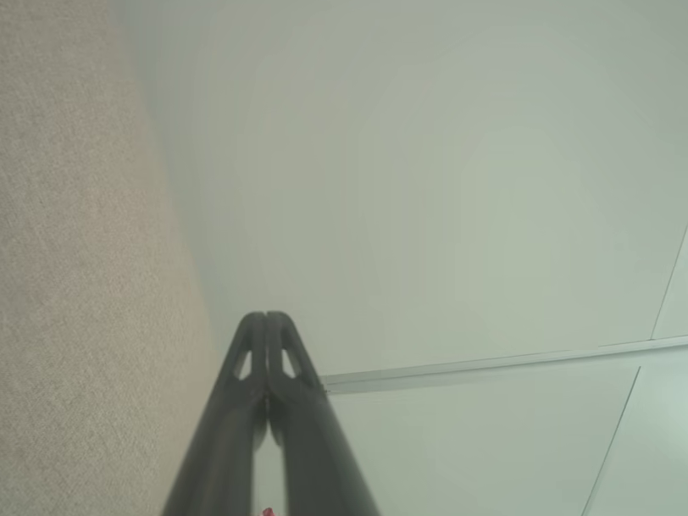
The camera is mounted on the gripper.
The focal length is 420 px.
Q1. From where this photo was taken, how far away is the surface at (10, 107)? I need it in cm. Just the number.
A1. 18.4

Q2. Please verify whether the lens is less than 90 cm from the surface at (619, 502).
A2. no

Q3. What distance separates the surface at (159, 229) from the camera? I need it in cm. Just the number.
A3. 36.2

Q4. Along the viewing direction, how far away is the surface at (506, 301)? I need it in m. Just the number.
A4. 0.917

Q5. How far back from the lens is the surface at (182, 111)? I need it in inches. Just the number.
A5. 26.4

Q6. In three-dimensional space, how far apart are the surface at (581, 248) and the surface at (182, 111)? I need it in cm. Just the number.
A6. 74.2

